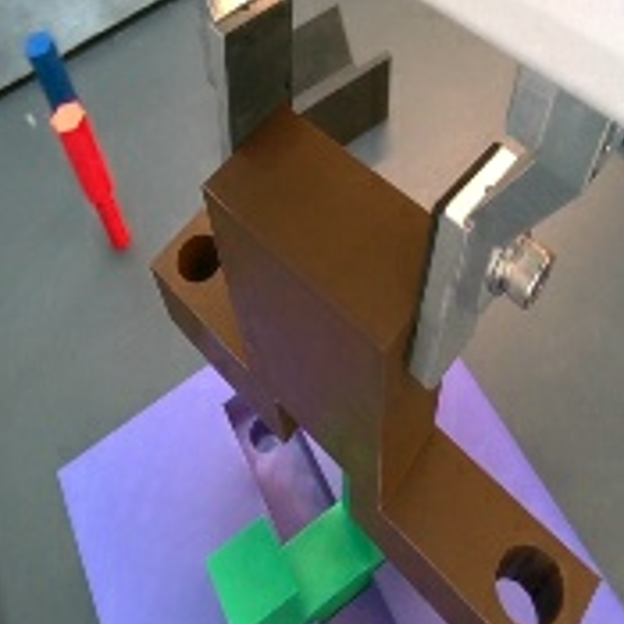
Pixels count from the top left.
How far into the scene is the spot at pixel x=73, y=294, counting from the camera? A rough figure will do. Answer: Estimated at 44 centimetres.
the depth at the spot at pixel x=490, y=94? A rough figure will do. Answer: Around 50 centimetres.
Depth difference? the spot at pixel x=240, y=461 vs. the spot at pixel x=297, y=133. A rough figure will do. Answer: Something like 14 centimetres.
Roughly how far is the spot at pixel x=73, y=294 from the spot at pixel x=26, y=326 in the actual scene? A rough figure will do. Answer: Around 4 centimetres, point to point.
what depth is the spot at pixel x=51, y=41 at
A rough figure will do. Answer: About 41 centimetres.
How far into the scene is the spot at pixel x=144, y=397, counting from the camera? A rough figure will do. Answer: The depth is 40 centimetres.
